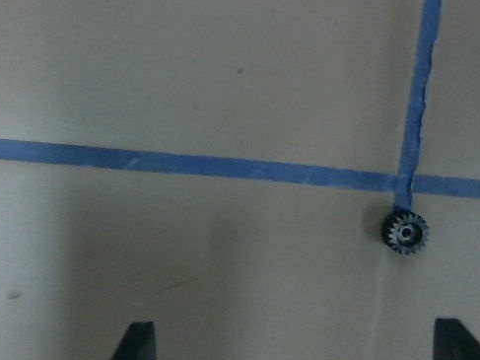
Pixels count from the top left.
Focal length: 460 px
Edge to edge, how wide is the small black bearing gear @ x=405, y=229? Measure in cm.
2.3 cm
